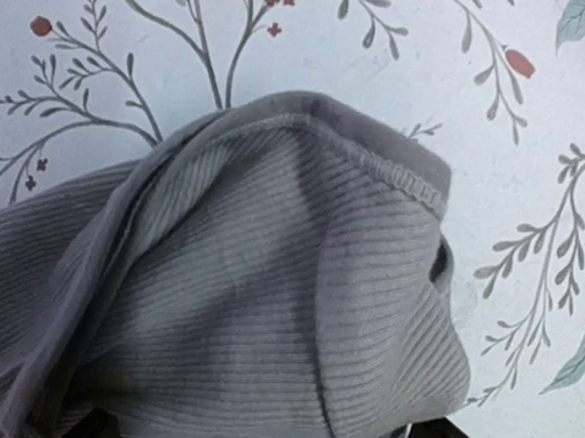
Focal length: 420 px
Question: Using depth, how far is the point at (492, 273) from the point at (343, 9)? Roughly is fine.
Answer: 8 centimeters.

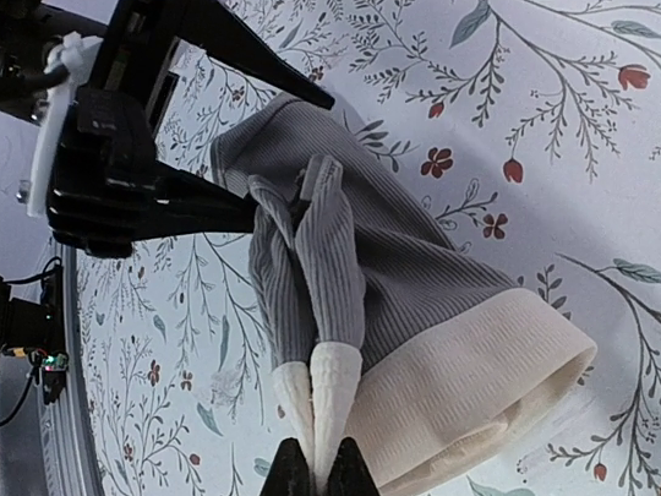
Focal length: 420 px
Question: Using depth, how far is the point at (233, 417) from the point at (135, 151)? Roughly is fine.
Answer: 19 centimeters.

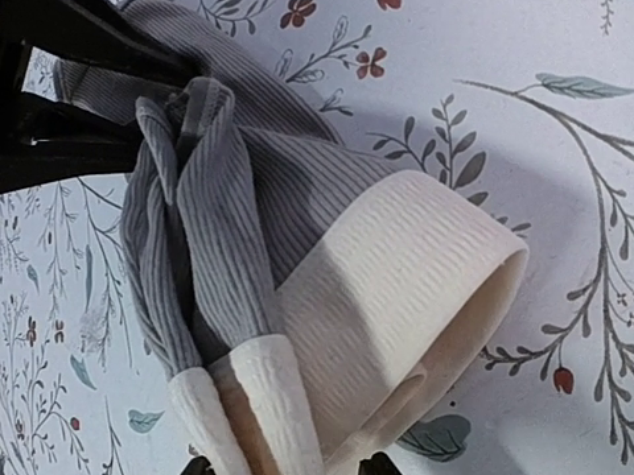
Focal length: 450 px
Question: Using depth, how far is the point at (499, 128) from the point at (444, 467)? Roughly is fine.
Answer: 9 centimeters.

